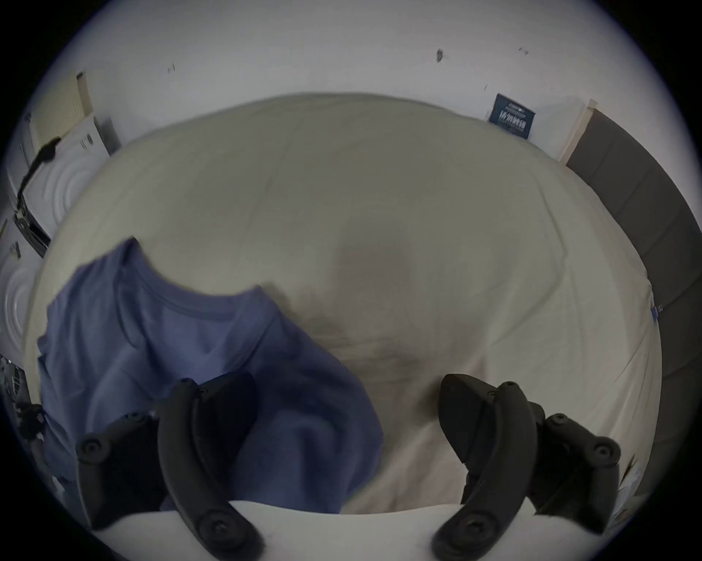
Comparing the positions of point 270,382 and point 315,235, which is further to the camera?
point 315,235

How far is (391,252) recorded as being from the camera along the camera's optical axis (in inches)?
5.54

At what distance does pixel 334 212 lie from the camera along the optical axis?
6.25 inches

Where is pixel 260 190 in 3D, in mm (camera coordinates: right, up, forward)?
(-86, 86, 173)

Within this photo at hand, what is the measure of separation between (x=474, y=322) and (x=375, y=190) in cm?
13.5

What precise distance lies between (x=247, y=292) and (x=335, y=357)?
0.07 meters

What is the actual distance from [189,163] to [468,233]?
0.37 m

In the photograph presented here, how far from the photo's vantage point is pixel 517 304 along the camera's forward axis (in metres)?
0.12

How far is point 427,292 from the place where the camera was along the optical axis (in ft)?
0.41

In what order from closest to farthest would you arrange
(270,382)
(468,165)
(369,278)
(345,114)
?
(270,382)
(369,278)
(468,165)
(345,114)

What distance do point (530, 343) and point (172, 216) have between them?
13.49 inches

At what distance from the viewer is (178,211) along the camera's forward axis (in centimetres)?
16.1

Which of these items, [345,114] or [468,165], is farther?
[345,114]

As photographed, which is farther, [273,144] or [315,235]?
[273,144]

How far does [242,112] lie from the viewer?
13.82 inches

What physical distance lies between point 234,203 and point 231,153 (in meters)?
0.13

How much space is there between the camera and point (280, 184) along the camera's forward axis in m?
0.18

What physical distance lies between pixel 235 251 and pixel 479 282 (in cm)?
17.9

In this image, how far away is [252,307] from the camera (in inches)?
4.54

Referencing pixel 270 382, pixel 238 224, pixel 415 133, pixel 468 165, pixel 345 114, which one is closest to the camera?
pixel 270 382

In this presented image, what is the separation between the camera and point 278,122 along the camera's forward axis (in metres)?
0.28

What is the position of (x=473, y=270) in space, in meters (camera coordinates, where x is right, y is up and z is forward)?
(0.090, 0.008, 0.136)

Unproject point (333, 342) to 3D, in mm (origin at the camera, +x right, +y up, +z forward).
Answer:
(-9, -33, 110)
